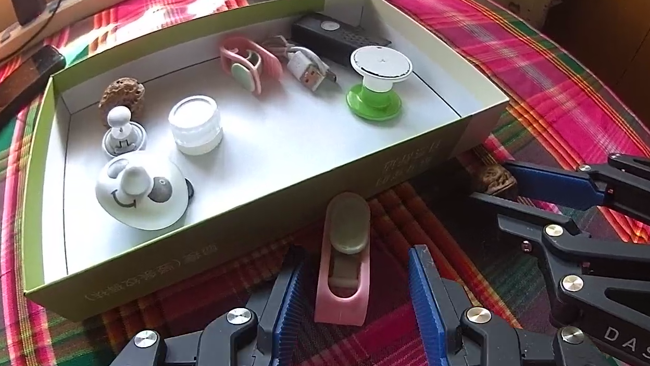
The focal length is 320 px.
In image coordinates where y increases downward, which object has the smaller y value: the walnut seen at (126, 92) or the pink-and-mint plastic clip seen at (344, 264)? the walnut
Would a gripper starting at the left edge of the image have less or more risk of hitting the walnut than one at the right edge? more
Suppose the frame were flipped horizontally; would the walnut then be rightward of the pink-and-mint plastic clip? yes
